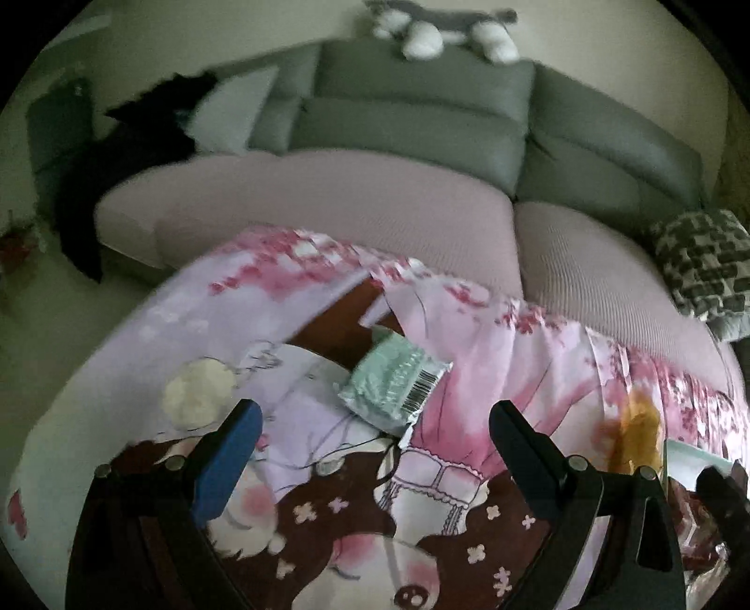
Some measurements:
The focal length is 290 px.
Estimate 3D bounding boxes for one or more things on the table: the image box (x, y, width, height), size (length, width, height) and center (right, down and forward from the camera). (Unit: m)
green snack packet: [338, 327, 114, 118], [0.059, 0.057, 0.028], [0.010, 0.055, 0.189] m

